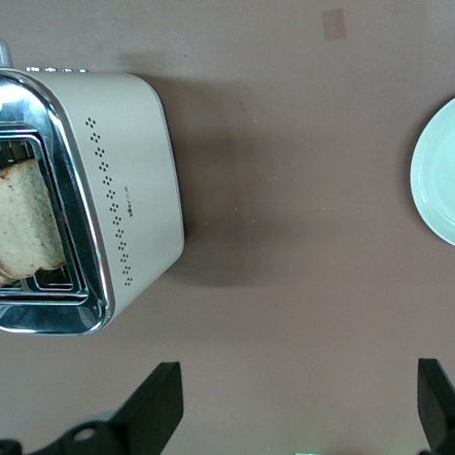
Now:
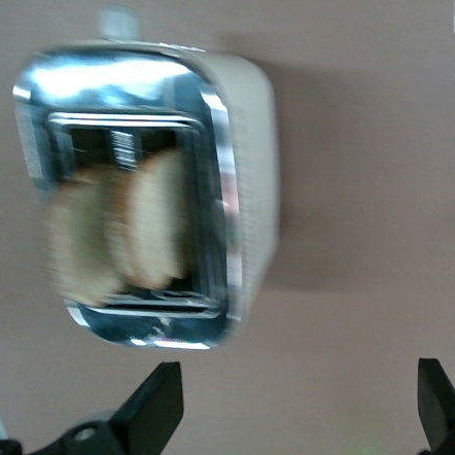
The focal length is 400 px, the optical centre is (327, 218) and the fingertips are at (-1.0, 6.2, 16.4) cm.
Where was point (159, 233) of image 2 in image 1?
[21, 230]
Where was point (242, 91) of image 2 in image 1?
[102, 105]
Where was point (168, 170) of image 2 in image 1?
[26, 176]
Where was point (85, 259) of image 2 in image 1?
out of view
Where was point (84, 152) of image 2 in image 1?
out of view
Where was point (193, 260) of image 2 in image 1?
[63, 254]
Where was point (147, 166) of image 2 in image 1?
[7, 173]
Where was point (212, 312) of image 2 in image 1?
[83, 300]
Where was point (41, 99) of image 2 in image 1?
out of view
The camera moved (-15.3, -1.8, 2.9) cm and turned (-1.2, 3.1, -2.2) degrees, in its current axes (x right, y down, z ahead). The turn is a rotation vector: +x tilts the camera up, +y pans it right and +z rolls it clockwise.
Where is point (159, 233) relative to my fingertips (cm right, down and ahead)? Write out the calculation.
In image 1: (21, 230)
Lens distortion: small
Corrected for the turn = (21, 230) rotated by (1.2, -3.1, 2.2) degrees = (-15, 209)
Shift in x = -15 - 159 = -174 px
Pixels from centre = -15 - 327 = -342 px
Depth = (focal length × move right - pixels from centre × move ahead) / shift = (400 × (-15.3) - (-342) × 2.9) / (-174) = (-6120 - (-991.8)) / (-174) = -5128.2 / (-174) = 29.5 cm
Right of the camera = (x - centre x) × depth / focal length = (159 - 327) × 29.5 / 400 = -12.4 cm
Down from the camera = (y - centre y) × depth / focal length = (233 - 218) × 29.5 / 400 = 1.1 cm
Offset = (right, down, depth) - fingertips = (-12.4, 1.1, 29.5) - (-1.0, 6.2, 16.4) = (-11.4, -5.1, 13.1) cm
Between the fingers? no
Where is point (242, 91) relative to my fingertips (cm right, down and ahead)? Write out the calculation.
In image 1: (102, 105)
Lens distortion: small
Corrected for the turn = (102, 105) rotated by (1.2, -3.1, 2.2) degrees = (76, 83)
Shift in x = 76 - 242 = -166 px
Pixels from centre = 76 - 327 = -251 px
Depth = (focal length × move right - pixels from centre × move ahead) / shift = (400 × (-15.3) - (-251) × 2.9) / (-166) = (-6120 - (-727.9)) / (-166) = -5392.1 / (-166) = 32.5 cm
Right of the camera = (x - centre x) × depth / focal length = (242 - 327) × 32.5 / 400 = -6.9 cm
Down from the camera = (y - centre y) × depth / focal length = (91 - 218) × 32.5 / 400 = -10.3 cm
Offset = (right, down, depth) - fingertips = (-6.9, -10.3, 32.5) - (-1.0, 6.2, 16.4) = (-5.9, -16.5, 16.1) cm
Between the fingers? no
